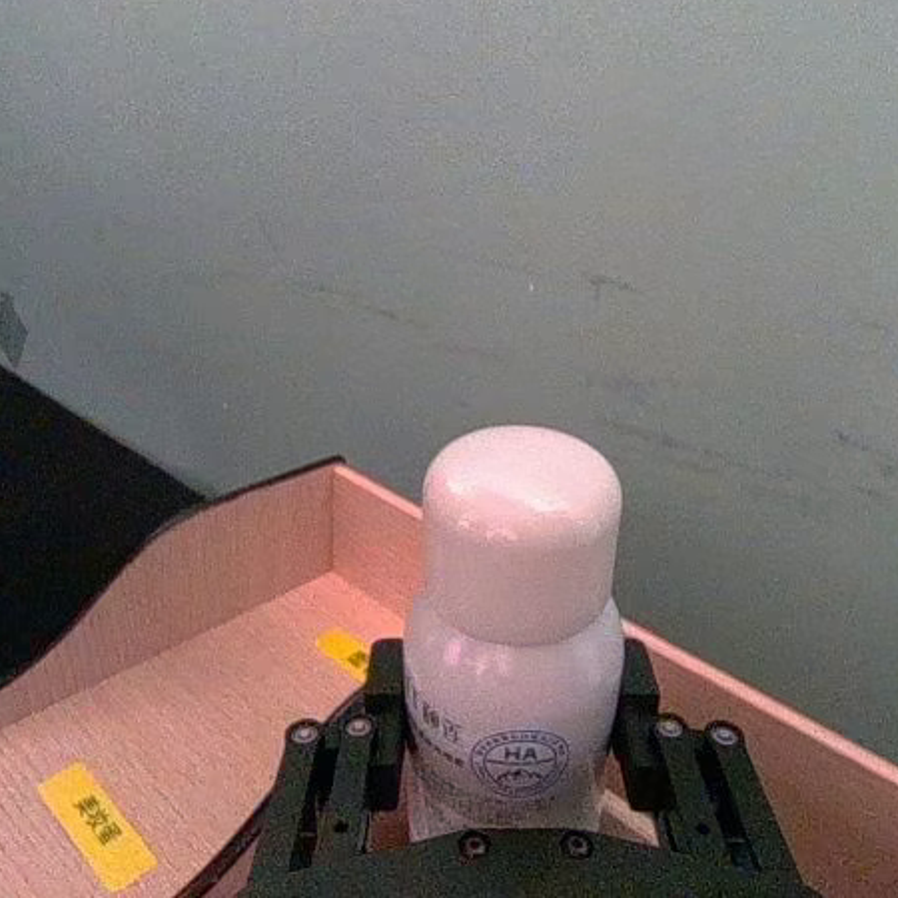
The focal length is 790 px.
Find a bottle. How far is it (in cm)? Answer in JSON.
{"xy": [513, 633], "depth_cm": 12.6}
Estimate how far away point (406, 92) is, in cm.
36.1
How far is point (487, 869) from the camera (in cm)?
9.9
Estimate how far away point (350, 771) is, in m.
0.129
